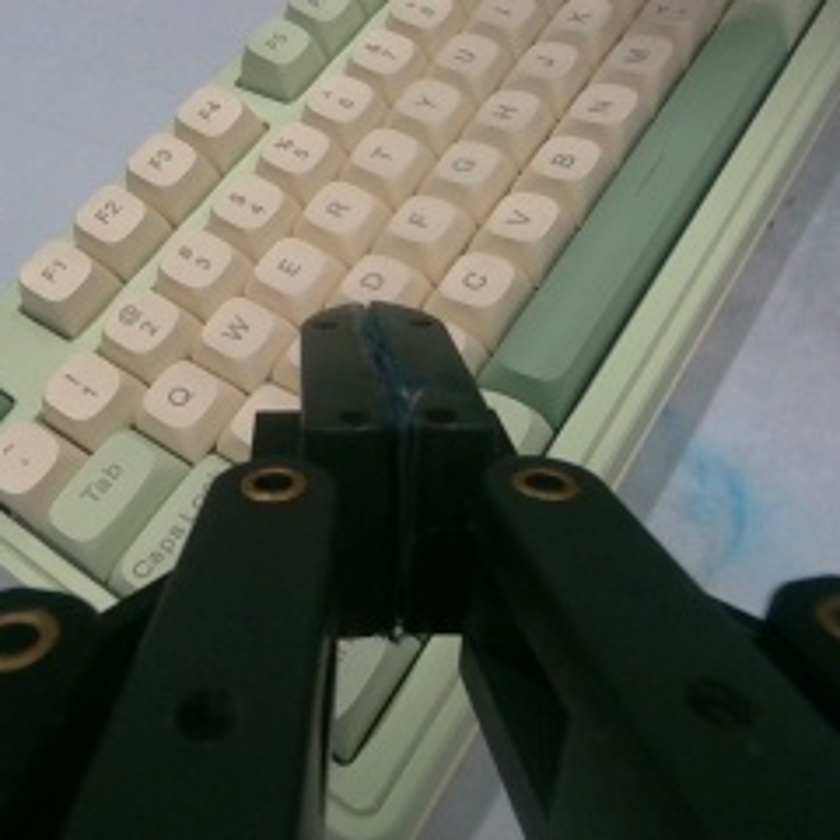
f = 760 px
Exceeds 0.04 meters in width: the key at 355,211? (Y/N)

N

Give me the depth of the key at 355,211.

0.17 meters

